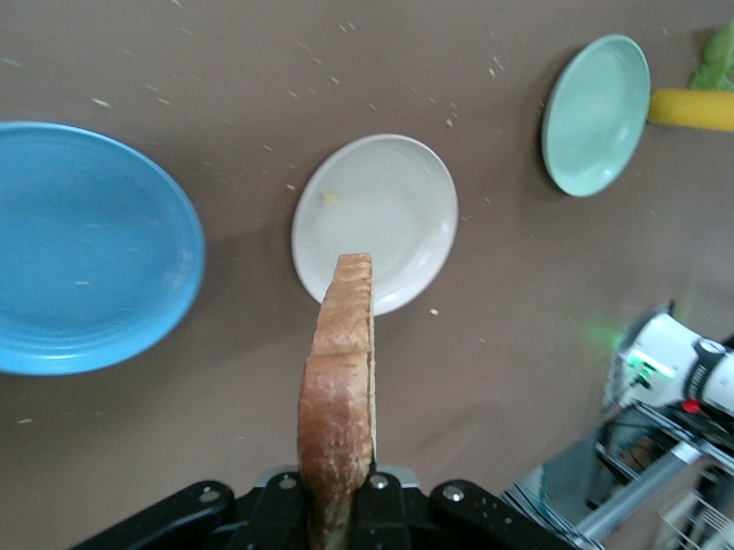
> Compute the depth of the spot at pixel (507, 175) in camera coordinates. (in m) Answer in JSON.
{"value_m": 0.560}
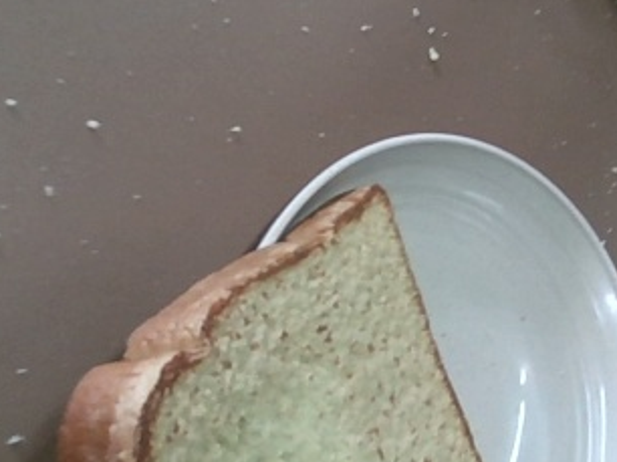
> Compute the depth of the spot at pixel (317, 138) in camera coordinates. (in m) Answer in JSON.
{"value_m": 0.270}
